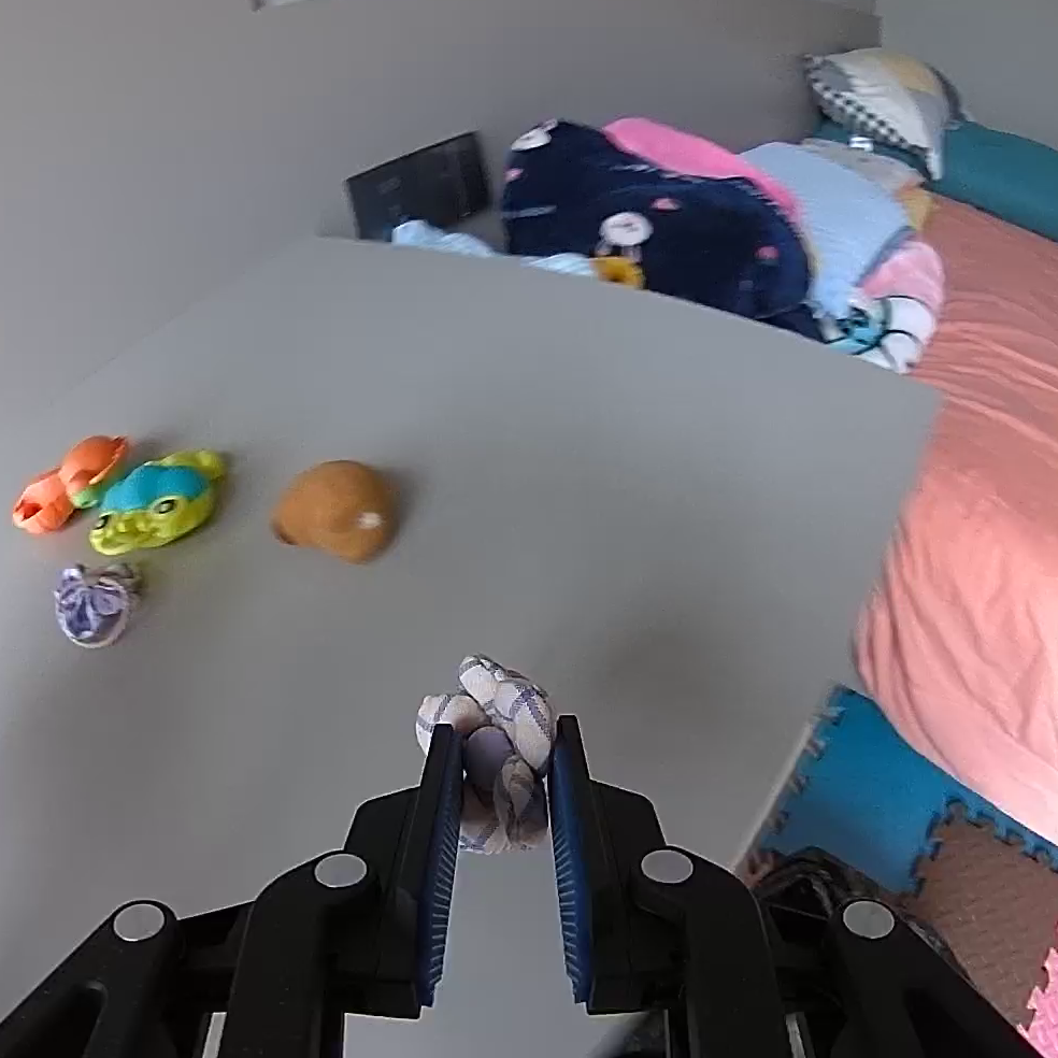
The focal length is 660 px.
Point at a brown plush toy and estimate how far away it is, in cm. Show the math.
Location: (339, 508)
Opposite edges: (325, 551), (351, 461)
Span in the image = √((351 − 325)² + (551 − 461)²) = 94 px
Real span ≈ 3.3 cm
Depth = focal length × real span ÷ span in the image = 660 × 3.3 ÷ 94 = 23.2 cm
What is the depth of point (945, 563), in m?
0.60
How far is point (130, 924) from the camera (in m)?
0.06
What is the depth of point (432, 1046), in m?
0.13
